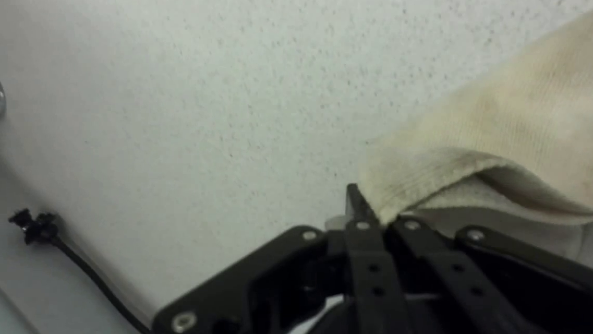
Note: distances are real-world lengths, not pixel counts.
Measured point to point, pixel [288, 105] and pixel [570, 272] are twenty-four centimetres apart.
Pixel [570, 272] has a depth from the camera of ten centimetres.
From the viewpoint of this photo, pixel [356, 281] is nine centimetres away.
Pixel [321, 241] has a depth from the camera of twelve centimetres.
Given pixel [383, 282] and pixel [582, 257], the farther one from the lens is pixel [582, 257].
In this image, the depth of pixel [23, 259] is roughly fifty-three centimetres.
